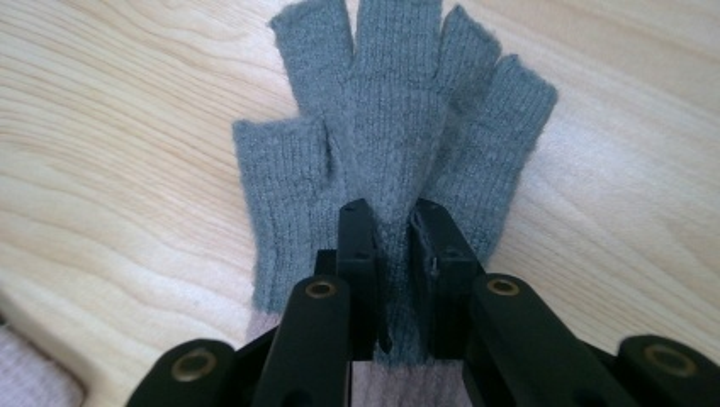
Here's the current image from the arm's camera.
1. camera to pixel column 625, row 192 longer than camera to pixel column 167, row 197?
no
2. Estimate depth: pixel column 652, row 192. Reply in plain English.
The estimated depth of pixel column 652, row 192 from the camera is 14.2 centimetres.
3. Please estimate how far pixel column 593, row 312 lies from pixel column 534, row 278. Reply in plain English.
The straight-line distance between pixel column 593, row 312 and pixel column 534, row 278 is 2.5 centimetres.
